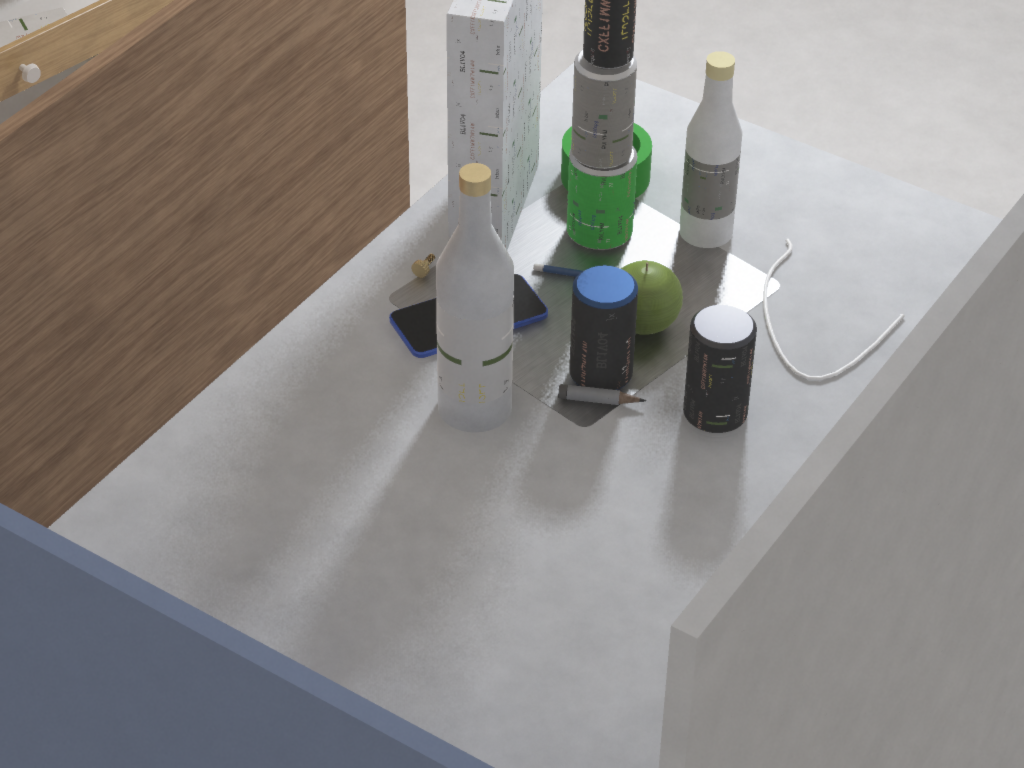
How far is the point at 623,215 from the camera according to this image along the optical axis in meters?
2.557

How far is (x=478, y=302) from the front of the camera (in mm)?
2251

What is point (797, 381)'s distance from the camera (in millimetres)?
2430

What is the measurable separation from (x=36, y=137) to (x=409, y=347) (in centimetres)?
45.0

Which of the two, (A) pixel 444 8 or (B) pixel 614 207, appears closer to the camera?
(B) pixel 614 207

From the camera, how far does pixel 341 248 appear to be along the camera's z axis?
3100mm

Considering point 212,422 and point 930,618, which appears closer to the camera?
point 930,618

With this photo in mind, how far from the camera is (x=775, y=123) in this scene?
3952 millimetres

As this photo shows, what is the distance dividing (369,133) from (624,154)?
2.052 feet

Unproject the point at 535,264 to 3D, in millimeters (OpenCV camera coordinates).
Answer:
(26, -131, 2552)

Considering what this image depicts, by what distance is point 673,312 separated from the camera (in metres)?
2.447

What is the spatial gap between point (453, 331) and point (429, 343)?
0.172m

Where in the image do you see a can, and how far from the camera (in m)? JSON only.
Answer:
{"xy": [603, 113], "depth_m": 2.458}

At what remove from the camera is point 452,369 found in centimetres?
231.9

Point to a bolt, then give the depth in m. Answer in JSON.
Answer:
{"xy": [422, 266], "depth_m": 2.533}

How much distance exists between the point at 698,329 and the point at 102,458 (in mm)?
852

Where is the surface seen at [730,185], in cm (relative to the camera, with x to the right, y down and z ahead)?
(23.8, -21.6, 253.9)

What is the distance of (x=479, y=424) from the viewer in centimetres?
236.1

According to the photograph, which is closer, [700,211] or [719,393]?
[719,393]
